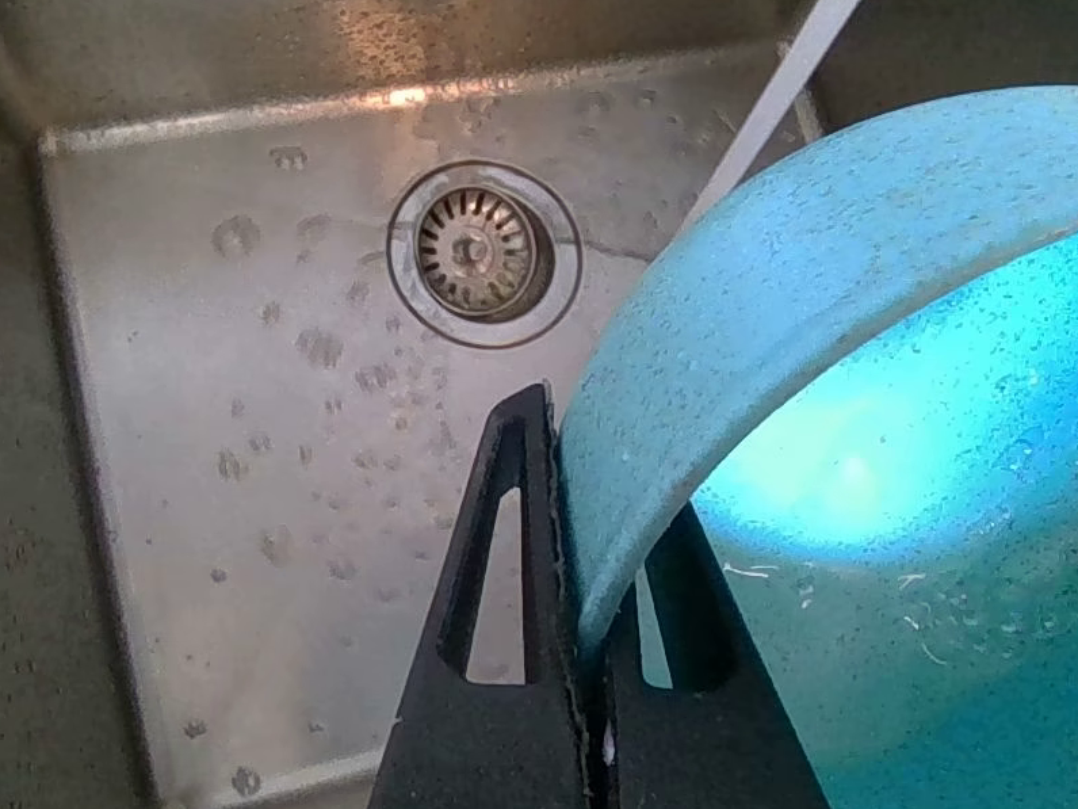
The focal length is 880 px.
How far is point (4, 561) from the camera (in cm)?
33.1
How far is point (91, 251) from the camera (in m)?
0.494
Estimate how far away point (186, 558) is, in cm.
47.3
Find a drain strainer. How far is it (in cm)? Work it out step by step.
Location: (485, 235)
Edge pixels: (387, 255), (577, 255)
Span in the image = 577 − 387 = 190 px
True span ≈ 11.6 cm
Depth = focal length × true span / span in the image = 880 × 11.6 / 190 = 53.7 cm
